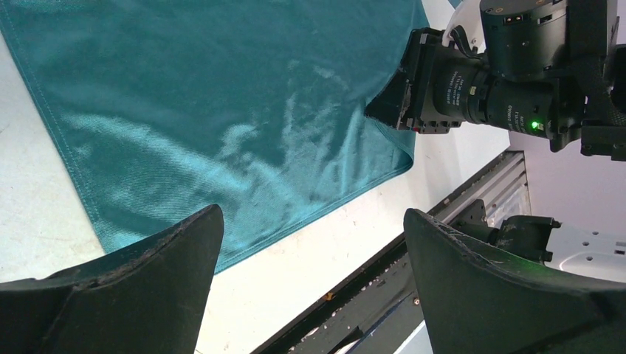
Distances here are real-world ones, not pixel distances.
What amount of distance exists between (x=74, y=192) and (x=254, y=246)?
156 mm

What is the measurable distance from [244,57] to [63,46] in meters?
0.14

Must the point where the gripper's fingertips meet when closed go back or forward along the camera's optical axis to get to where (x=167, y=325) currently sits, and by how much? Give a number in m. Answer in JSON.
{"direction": "back", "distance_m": 0.052}

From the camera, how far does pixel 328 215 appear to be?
374 millimetres

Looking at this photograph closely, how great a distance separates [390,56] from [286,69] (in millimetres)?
171

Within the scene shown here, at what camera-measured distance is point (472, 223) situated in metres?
0.55

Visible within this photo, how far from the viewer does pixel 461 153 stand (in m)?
0.54

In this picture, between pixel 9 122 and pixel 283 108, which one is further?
pixel 283 108

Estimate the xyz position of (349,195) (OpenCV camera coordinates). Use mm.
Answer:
(43, 21, 391)

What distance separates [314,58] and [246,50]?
0.08m

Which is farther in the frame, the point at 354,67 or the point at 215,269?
the point at 354,67

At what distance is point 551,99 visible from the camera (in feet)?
0.74

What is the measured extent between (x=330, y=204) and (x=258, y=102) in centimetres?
14.2

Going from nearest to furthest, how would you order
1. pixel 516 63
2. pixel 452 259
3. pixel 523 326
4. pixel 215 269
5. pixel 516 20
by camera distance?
pixel 523 326 < pixel 452 259 < pixel 516 20 < pixel 516 63 < pixel 215 269

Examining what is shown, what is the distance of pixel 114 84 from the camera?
0.798 feet

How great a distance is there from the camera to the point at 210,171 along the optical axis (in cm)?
29.0

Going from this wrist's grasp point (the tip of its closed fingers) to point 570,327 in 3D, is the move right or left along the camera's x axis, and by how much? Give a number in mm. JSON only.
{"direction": "right", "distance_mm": 46}

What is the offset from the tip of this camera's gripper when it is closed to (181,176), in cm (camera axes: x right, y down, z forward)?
(-11.4, -1.9, 12.5)

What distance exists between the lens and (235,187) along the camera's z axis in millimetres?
304

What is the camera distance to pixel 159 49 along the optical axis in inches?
10.30

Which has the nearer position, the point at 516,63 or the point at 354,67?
the point at 516,63

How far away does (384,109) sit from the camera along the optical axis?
36.5 centimetres

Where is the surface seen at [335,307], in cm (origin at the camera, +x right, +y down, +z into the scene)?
(2.5, 15.7, 38.5)

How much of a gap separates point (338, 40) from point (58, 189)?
1.022ft

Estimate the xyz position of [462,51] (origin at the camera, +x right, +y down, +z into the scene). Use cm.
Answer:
(14.2, -12.1, 30.3)

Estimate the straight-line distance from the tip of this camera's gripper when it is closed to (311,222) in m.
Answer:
0.21

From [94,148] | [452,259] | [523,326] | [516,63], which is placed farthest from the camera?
[94,148]
